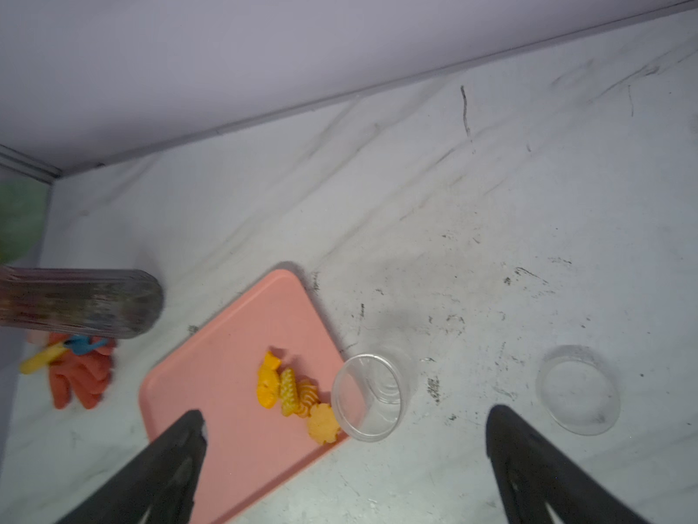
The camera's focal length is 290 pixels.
Prompt: Tell me the distance between the tray at pixel (211, 385) and point (448, 294).
Response: 13.7 inches.

Prompt: How far off is point (561, 455) from point (271, 402)?
Response: 13.9 inches.

Prompt: Point (33, 176) to the ribbed vase at pixel (70, 301), how far?
Response: 18.2 inches.

Prompt: What depth would a depth sensor at the camera report for the tray at pixel (211, 385)?
Response: 16.6 inches.

Prompt: How far away from the viewer does the ribbed vase at pixel (70, 301) sit?
Response: 14.4 inches.

Prompt: how much further back is point (624, 320) compared to point (561, 455)
Response: 9.1 inches.

Prompt: Need depth of point (448, 294) from the camera.
Response: 14.0 inches.

Prompt: What is the range offset of point (33, 176) behind point (271, 402)?
Response: 9.5 inches.

